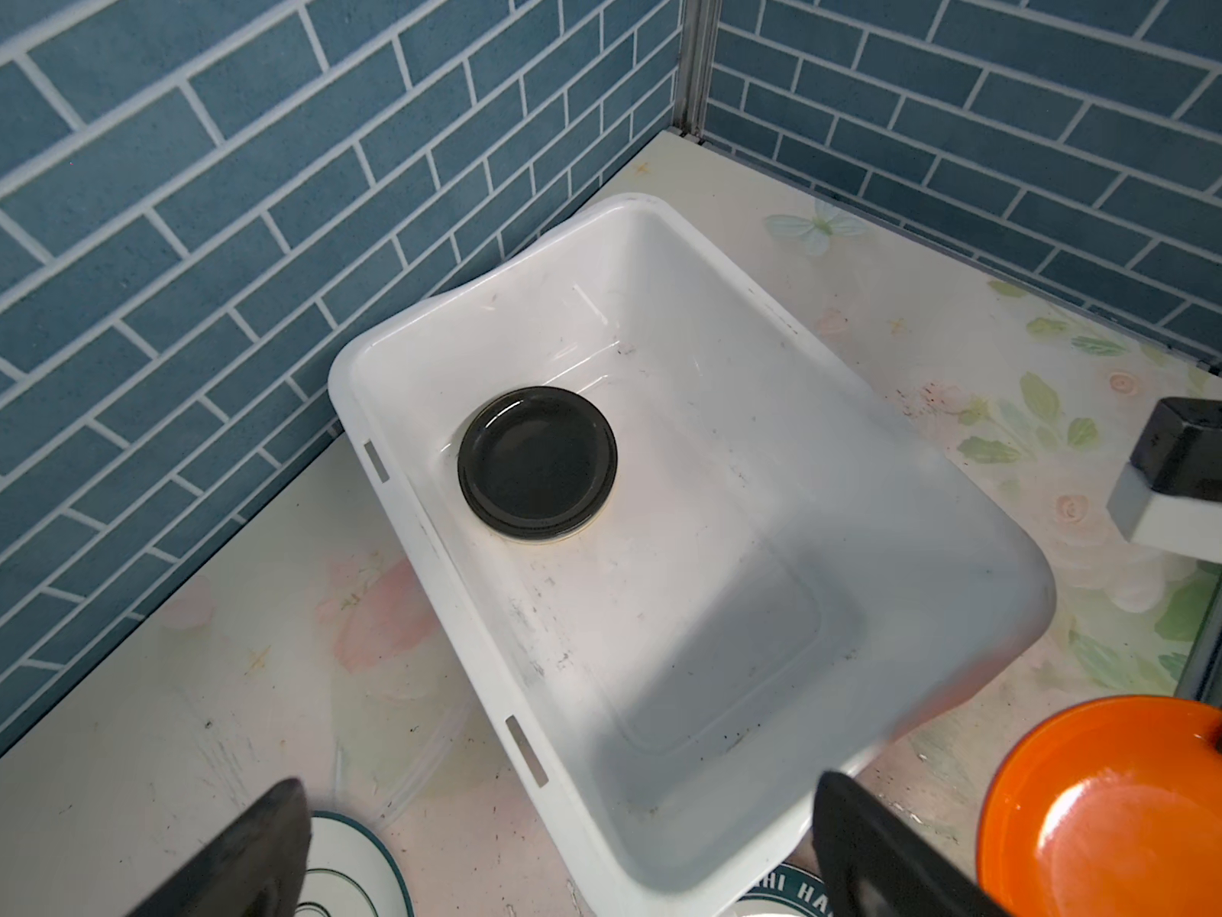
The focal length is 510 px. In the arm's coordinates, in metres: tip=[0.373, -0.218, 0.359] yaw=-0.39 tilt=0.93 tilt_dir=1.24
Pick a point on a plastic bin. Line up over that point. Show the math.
Plastic bin: pixel (399, 509)
Where the gripper would land: (589, 784)
Gap right in the image: about -0.120 m
Gap up in the image: about 0.157 m
Image right, in the arm's axes = (cos(yaw), sin(yaw)) = (cos(-0.39), sin(-0.39)) = (0.925, -0.380)
Image up, in the arm's axes = (-sin(yaw), cos(yaw)) = (0.380, 0.925)
Move = gap right * image right + gap up * image up = -0.120 * (0.925, -0.380) + 0.157 * (0.380, 0.925) = (-0.051, 0.191) m
Goal = tip + move = (0.373, -0.218) + (-0.051, 0.191) = (0.322, -0.027) m
Length of the move = sqrt((-0.051)^2 + 0.191^2) = 0.198 m
Lined up before moving (within 0.02 m)? 0.198 >= 0.02, so no
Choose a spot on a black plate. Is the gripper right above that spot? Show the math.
Black plate: pixel (538, 464)
Where the gripper would land: (589, 784)
Gap right in the image: about -0.038 m
Gap up in the image: about 0.253 m
Image right, in the arm's axes = (cos(yaw), sin(yaw)) = (cos(-0.39), sin(-0.39)) = (0.925, -0.380)
Image up, in the arm's axes = (-sin(yaw), cos(yaw)) = (0.380, 0.925)
Move = gap right * image right + gap up * image up = -0.038 * (0.925, -0.380) + 0.253 * (0.380, 0.925) = (0.061, 0.248) m
Goal = tip + move = (0.373, -0.218) + (0.061, 0.248) = (0.434, 0.030) m
Length of the move = sqrt(0.061^2 + 0.248^2) = 0.255 m
Lined up (within 0.02 m)? 0.255 >= 0.02, so no
